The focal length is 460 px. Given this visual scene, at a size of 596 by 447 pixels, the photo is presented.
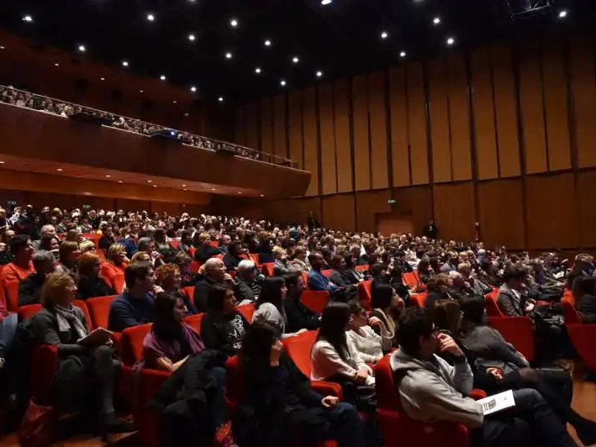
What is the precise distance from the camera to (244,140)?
16.7 metres

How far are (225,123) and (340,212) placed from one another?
5.69m

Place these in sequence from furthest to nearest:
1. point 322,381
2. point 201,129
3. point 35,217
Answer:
point 201,129 → point 35,217 → point 322,381

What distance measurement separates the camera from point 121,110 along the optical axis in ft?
48.0

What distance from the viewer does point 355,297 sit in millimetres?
3424

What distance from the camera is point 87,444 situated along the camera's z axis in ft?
7.47

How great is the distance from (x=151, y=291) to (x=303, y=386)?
1.42 metres

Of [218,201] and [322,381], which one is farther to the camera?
[218,201]

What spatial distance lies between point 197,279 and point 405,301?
1787 millimetres

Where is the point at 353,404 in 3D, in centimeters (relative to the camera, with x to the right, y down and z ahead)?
(26, 86, 217)

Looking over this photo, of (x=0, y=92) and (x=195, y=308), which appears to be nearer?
(x=195, y=308)

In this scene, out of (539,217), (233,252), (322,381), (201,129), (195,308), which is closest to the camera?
(322,381)

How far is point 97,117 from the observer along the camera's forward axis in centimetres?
987

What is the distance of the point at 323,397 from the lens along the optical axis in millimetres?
2020

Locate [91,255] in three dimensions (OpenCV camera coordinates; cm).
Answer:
(-147, 22, 330)

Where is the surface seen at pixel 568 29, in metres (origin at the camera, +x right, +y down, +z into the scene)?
(6.55, -4.69, 10.98)

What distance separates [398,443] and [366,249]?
622cm

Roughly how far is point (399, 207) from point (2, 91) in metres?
10.1

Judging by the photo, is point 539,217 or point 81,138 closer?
point 81,138

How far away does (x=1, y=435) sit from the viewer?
2360 millimetres

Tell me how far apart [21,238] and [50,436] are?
6.40ft

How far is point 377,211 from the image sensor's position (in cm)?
1399

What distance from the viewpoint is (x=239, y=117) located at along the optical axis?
16888 mm
